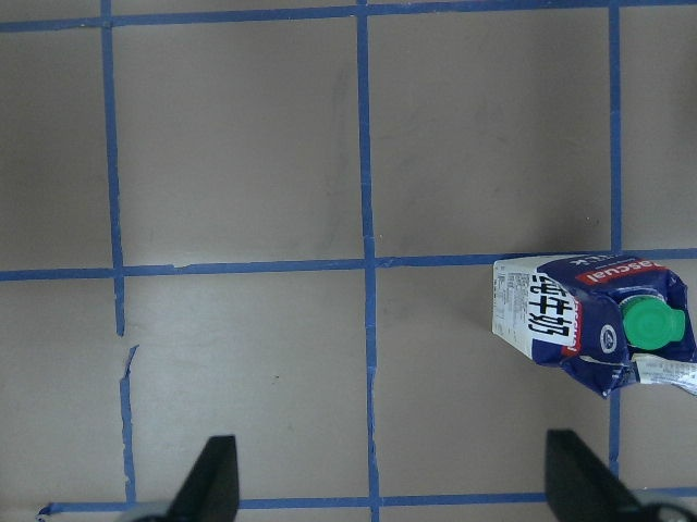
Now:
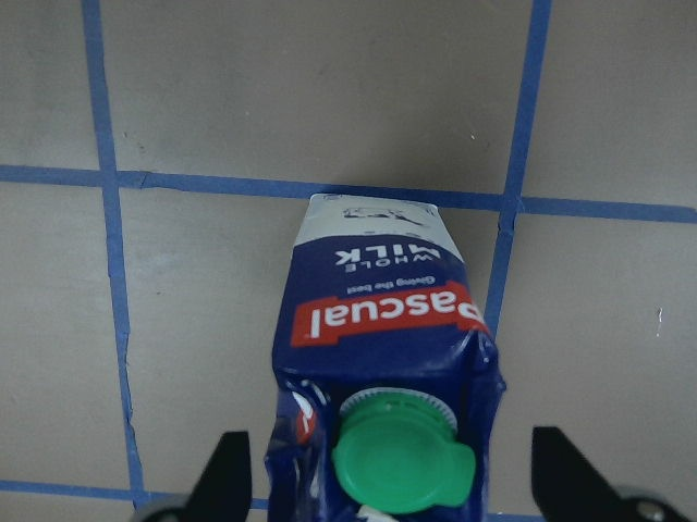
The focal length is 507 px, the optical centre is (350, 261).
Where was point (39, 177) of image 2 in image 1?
[326, 266]
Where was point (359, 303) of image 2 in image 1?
[607, 270]
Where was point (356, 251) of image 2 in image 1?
[581, 260]
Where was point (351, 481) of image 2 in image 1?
[633, 335]
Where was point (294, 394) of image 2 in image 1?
[599, 300]
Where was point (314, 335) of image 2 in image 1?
[595, 281]
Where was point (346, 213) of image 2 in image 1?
[543, 257]
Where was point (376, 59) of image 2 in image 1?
[527, 180]
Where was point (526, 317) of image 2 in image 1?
hidden
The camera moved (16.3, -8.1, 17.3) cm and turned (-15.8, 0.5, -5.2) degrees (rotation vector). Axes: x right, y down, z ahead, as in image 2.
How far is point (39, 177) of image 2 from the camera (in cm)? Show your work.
Match in image 1: (326, 266)
Lens distortion: small
Corrected for the turn = (326, 266) rotated by (15.8, -0.5, 5.2) degrees = (327, 121)
Parallax in x = 327 - 39 = 288 px
Pixels from centre = 327 - 350 = -23 px
Depth = (focal length * move right - pixels from centre * move ahead) / parallax = (507 * 16.3 - (-23) * 17.3) / 288 = (8264.1 - (-397.9)) / 288 = 8662 / 288 = 30.1 cm
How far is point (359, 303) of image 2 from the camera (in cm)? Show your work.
Match in image 1: (607, 270)
Lens distortion: small
Corrected for the turn = (607, 270) rotated by (15.8, -0.5, 5.2) degrees = (613, 152)
Parallax in x = 613 - 359 = 254 px
Pixels from centre = 613 - 350 = 263 px
Depth = (focal length * move right - pixels from centre * move ahead) / parallax = (507 * 16.3 - 263 * 17.3) / 254 = (8264.1 - 4549.9) / 254 = 3714.2 / 254 = 14.6 cm
